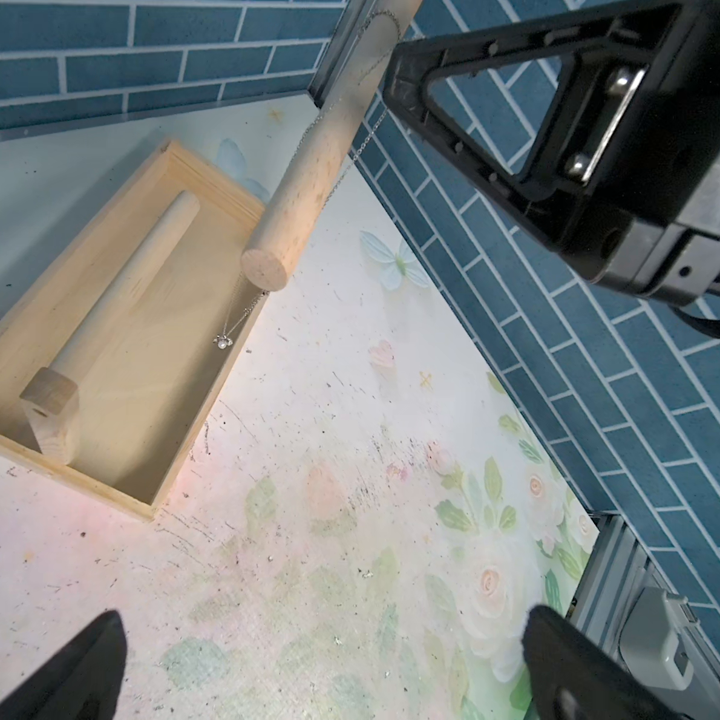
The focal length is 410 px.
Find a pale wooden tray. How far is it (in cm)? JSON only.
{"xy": [150, 388], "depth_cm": 34.2}
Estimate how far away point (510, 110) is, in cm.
46.0
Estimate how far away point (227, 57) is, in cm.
44.9
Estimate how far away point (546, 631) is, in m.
0.083
